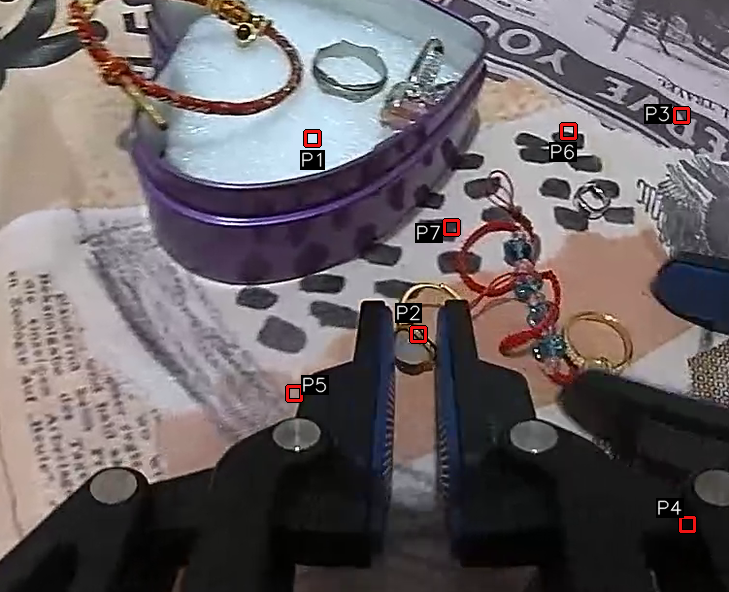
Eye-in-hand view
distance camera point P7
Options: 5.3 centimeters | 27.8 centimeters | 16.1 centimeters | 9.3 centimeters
16.1 centimeters
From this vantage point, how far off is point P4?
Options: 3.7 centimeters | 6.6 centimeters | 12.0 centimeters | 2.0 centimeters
6.6 centimeters
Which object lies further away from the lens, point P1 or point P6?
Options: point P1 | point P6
point P6
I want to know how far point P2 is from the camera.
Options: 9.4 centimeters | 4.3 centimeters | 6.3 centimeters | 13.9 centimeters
13.9 centimeters
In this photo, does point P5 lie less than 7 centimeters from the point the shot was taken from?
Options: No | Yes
No
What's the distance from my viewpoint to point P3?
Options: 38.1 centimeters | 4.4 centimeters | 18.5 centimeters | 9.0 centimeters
18.5 centimeters
